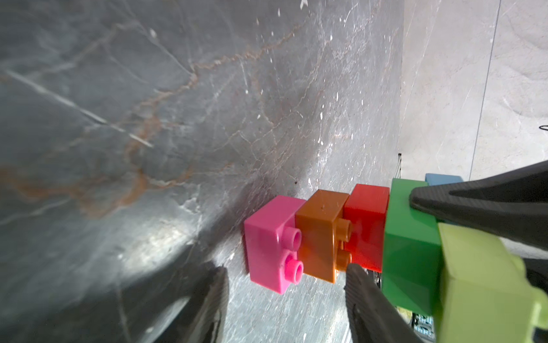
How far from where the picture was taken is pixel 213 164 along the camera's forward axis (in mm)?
89

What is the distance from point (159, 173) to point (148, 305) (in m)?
0.041

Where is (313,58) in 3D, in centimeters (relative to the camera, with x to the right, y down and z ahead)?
(2.7, -7.2, 14.2)

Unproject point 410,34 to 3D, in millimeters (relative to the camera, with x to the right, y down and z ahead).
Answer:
(345, -324, 511)

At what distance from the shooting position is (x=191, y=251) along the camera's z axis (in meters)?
0.086

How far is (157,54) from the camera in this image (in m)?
0.067

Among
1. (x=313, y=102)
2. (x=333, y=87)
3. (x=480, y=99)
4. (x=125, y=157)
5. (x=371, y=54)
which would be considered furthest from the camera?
(x=480, y=99)

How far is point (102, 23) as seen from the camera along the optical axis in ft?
0.182

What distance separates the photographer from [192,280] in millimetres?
89

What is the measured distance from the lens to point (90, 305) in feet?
0.208

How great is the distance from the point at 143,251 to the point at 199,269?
25 mm

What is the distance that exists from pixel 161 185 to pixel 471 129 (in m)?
0.738

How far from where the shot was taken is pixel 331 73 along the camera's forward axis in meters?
0.170

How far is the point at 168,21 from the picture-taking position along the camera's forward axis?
0.068m

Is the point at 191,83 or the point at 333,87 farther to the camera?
the point at 333,87

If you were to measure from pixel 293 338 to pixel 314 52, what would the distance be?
0.193 meters

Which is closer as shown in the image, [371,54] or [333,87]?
[333,87]

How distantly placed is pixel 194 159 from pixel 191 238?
2.8cm

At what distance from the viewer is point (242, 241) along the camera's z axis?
0.109m

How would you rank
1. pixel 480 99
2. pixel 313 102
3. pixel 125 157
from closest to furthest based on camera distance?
pixel 125 157
pixel 313 102
pixel 480 99

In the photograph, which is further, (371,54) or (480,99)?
(480,99)

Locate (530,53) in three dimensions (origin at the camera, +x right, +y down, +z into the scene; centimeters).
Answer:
(55.2, -23.6, 42.2)

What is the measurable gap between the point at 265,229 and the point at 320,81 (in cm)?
11.0
